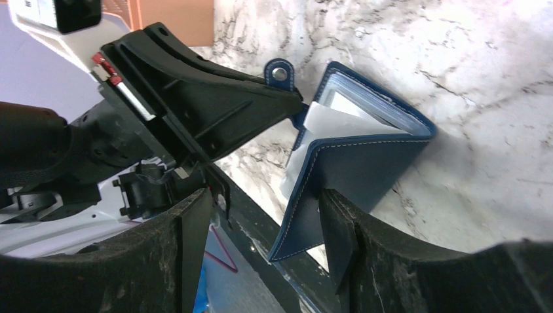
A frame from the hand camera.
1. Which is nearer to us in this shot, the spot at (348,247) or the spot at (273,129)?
spot at (348,247)
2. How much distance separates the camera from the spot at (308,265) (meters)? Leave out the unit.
0.305
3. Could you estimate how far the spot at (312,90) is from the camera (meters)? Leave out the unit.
0.236
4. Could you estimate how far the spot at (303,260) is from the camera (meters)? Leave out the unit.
0.310
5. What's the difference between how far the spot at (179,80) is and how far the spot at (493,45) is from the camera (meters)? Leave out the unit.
0.062
